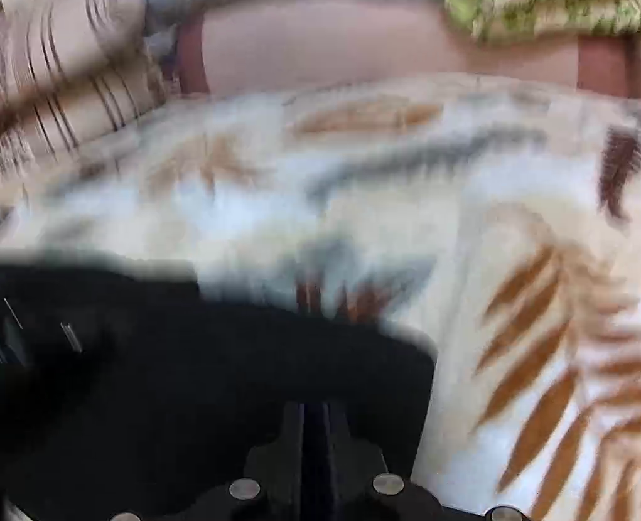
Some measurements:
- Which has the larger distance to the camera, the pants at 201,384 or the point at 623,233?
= point at 623,233
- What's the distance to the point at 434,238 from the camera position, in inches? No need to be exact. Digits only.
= 8
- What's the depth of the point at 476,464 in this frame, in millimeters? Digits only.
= 107
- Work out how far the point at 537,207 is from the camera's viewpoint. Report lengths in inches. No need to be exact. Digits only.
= 7
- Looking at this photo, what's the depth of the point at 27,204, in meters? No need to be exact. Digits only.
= 0.36
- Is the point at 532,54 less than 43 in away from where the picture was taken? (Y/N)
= Y
